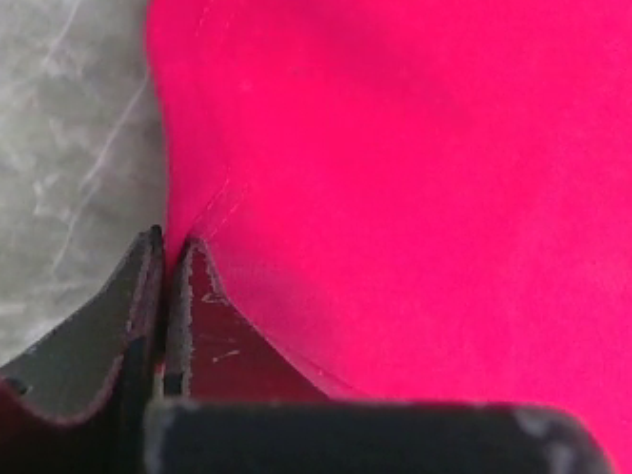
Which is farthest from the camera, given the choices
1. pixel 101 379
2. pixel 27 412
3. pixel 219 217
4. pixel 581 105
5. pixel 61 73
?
pixel 581 105

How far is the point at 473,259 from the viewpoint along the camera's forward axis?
0.756 feet

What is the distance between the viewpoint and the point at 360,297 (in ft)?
0.720

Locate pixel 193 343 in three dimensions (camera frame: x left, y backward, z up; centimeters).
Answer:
(1.5, -9.1, -1.3)

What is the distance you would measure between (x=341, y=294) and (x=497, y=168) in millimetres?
57

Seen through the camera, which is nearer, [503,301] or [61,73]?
[61,73]

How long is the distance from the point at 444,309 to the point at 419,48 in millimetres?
81

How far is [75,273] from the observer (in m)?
0.193

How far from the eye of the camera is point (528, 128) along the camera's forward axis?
21.7 centimetres

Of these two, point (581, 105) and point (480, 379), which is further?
point (480, 379)

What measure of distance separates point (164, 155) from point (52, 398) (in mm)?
120

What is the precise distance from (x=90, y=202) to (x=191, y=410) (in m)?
0.160

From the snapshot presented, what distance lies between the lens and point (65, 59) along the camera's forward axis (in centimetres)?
16.4

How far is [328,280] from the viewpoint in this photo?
0.698 ft

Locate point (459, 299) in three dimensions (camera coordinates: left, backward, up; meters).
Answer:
(-0.042, -0.234, -0.018)

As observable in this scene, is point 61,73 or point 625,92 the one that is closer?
point 61,73

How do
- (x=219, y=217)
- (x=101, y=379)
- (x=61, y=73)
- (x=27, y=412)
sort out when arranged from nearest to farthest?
(x=27, y=412)
(x=101, y=379)
(x=61, y=73)
(x=219, y=217)

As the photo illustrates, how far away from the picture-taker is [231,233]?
0.193 metres

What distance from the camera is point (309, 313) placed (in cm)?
21.4

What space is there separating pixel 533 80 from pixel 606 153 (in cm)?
3.8

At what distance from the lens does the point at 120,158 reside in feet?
0.594

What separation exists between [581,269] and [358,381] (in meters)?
0.080

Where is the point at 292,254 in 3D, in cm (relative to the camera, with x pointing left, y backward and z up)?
(0.7, -20.5, -0.4)
